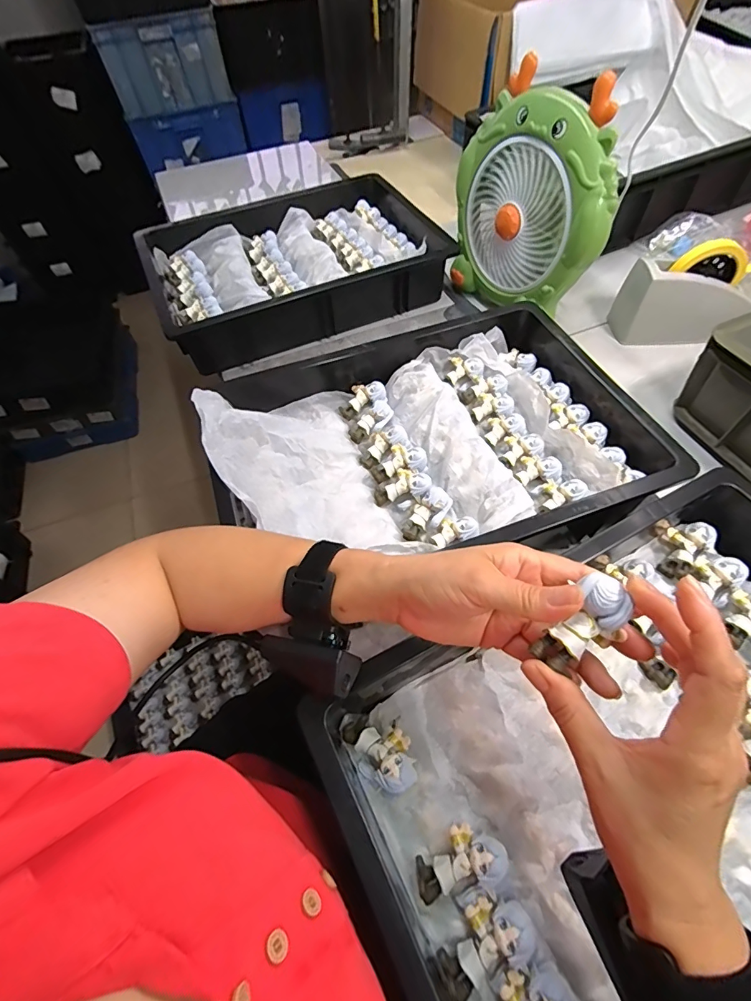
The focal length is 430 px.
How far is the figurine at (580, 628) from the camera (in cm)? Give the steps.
Edge pixels: (619, 581), (553, 671)
Actual size: about 6.3 cm
Size in the image = sqrt((619 - 553)^2 + (671 - 581)^2) = 112 px
Distance from the camera = focal length * actual size / size in the image = 430 * 6.3 / 112 = 24.2 cm
